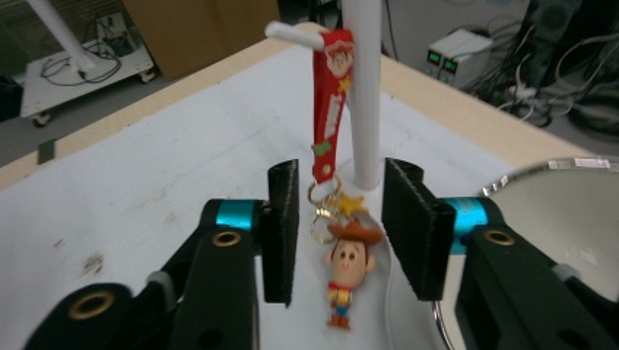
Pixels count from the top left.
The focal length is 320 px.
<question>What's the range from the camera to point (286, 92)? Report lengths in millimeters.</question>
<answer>395 mm.</answer>
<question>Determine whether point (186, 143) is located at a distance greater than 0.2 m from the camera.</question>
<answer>Yes.</answer>
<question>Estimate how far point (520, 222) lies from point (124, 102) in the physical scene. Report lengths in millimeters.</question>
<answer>1882 mm.</answer>
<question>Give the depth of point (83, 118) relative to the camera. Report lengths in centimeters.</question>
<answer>161.2 cm.</answer>
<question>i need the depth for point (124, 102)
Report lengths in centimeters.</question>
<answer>165.6 cm.</answer>
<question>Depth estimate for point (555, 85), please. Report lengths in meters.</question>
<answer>1.222 m.</answer>
